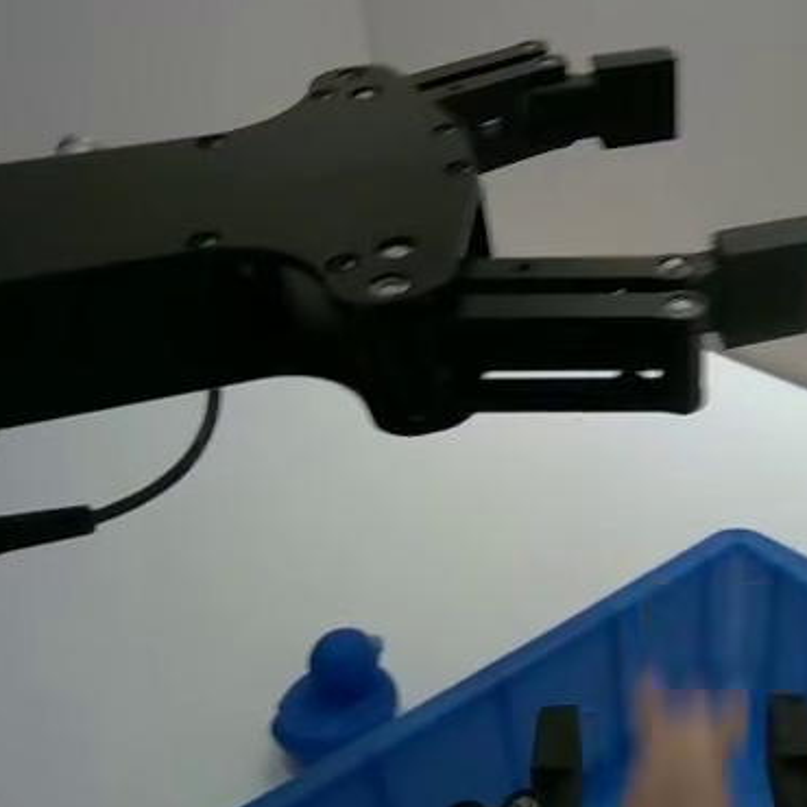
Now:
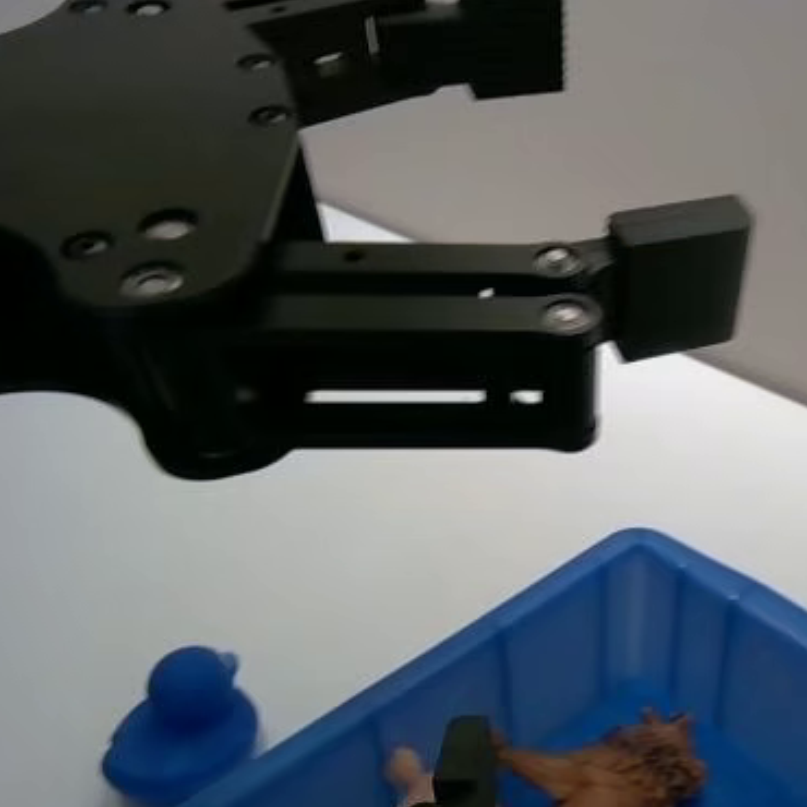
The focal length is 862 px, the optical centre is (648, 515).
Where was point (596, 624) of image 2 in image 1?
[698, 614]
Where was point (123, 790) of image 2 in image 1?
[287, 748]
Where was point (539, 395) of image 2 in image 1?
[660, 373]
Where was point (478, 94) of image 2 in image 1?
[607, 145]
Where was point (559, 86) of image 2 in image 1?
[672, 135]
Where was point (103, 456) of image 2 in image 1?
[263, 468]
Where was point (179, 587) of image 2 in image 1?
[328, 581]
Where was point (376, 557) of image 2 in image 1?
[498, 557]
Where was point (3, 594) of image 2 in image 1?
[183, 585]
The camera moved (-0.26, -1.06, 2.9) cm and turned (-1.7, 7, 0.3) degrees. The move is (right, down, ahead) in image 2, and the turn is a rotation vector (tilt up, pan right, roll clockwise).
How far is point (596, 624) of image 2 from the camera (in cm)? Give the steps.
Match in image 1: (698, 614)
Lens distortion: small
Corrected for the turn = (698, 614) rotated by (1.7, -7, -0.3) degrees = (593, 588)
Parallax in y = 588 − 624 = -36 px
Pixels from centre = 588 − 515 = 73 px
Depth = (focal length × move down − pixels from centre × move ahead) ÷ parallax = (862 × (-1.06) − 73 × 2.9) ÷ (-36) = (-913.72 − 211.7) ÷ (-36) = -1125.42 ÷ (-36) = 31.3 cm
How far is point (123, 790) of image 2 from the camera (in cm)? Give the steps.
Match in image 1: (287, 748)
Lens distortion: small
Corrected for the turn = (287, 748) rotated by (1.7, -7, -0.3) degrees = (161, 736)
Parallax in y = 736 − 790 = -54 px
Pixels from centre = 736 − 515 = 221 px
Depth = (focal length × move down − pixels from centre × move ahead) ÷ parallax = (862 × (-1.06) − 221 × 2.9) ÷ (-54) = (-913.72 − 640.9) ÷ (-54) = -1554.62 ÷ (-54) = 28.8 cm
